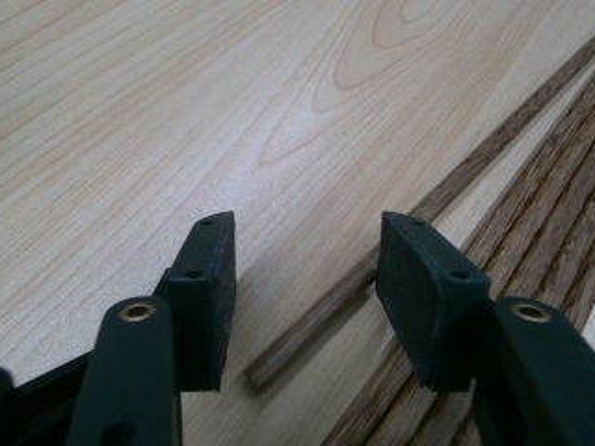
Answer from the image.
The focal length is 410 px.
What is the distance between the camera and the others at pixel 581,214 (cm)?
It's roughly 13.2 cm from the lens.
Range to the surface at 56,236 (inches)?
The camera is 4.4 in from the surface at 56,236.
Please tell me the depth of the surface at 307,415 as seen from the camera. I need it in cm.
The depth is 9.7 cm.
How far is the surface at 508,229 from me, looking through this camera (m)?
Depth: 0.127 m.
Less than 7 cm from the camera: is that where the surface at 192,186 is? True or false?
false
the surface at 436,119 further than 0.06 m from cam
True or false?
true
